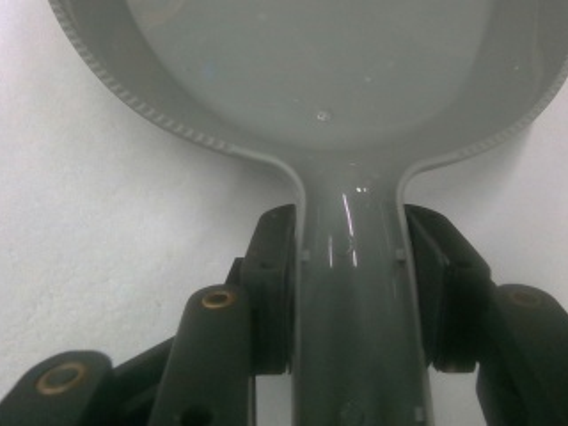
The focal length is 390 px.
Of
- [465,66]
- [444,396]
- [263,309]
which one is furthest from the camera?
[465,66]

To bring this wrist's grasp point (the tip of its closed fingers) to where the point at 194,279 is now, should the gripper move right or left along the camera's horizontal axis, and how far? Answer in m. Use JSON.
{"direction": "left", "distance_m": 0.046}

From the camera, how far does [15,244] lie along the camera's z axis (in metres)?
0.122

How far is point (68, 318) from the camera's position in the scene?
11.7cm

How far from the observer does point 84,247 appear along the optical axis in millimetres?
123

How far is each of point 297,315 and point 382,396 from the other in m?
0.022

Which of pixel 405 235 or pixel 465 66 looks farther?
pixel 465 66

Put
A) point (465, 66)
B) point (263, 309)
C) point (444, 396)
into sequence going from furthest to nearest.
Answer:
1. point (465, 66)
2. point (444, 396)
3. point (263, 309)

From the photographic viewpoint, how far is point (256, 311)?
0.072 metres

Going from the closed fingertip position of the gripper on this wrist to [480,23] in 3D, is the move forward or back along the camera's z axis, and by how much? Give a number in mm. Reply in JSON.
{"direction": "forward", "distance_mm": 32}

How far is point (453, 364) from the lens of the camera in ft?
0.238

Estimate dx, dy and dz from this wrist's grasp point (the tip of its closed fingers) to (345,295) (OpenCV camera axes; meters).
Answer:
(-0.005, 0.010, -0.033)

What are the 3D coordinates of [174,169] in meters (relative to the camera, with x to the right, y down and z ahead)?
(-0.036, -0.014, 0.130)

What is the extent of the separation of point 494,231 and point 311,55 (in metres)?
0.088

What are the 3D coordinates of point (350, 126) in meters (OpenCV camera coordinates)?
(0.022, -0.028, 0.124)

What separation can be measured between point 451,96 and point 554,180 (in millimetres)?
51

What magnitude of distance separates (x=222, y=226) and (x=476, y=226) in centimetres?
8.7

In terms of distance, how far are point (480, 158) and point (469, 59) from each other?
0.123 feet

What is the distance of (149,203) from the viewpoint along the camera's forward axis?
12.7 cm

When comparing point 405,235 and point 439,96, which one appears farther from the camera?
point 439,96

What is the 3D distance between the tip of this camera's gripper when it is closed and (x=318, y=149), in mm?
27

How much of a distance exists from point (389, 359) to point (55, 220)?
108 millimetres

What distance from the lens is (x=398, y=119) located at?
126mm

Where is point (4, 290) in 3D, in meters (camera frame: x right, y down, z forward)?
(-0.082, 0.023, 0.119)

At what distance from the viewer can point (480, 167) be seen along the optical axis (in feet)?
0.444

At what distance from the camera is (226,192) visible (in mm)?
129

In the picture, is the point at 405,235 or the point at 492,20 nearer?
the point at 405,235
